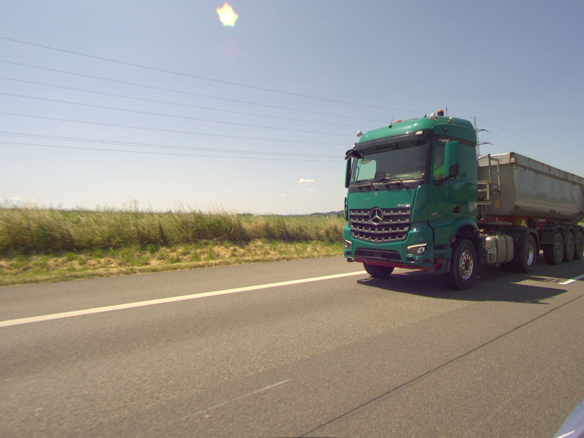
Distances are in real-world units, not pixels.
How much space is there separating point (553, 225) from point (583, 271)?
90.5 inches

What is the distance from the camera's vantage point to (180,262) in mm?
12393

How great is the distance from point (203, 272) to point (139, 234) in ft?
14.2

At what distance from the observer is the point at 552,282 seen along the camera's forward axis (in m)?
8.12

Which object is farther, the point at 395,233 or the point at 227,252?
the point at 227,252

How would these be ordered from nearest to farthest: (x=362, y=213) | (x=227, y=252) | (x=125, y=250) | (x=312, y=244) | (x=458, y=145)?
1. (x=458, y=145)
2. (x=362, y=213)
3. (x=125, y=250)
4. (x=227, y=252)
5. (x=312, y=244)

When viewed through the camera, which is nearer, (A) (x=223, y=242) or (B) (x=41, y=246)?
(B) (x=41, y=246)

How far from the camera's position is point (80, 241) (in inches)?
464

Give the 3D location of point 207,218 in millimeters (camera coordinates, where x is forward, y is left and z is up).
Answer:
(14982, 3444, 39)

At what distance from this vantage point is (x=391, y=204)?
24.8 ft

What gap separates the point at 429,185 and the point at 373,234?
1.63 meters

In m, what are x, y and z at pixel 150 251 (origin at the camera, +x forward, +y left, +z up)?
(12.65, 4.81, -1.06)

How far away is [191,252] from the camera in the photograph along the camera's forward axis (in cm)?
1328

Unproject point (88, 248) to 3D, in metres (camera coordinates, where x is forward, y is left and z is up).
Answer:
(11.88, 6.46, -0.91)

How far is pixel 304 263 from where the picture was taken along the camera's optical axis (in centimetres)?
1177

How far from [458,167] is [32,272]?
1052cm

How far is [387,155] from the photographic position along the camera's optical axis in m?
9.29

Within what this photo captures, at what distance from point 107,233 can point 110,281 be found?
4477mm

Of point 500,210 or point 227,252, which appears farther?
point 227,252

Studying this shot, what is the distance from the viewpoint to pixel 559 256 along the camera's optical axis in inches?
447

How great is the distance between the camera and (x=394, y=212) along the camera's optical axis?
24.5 feet

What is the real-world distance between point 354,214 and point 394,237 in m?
1.24

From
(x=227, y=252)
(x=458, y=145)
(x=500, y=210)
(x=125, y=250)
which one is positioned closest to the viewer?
(x=458, y=145)
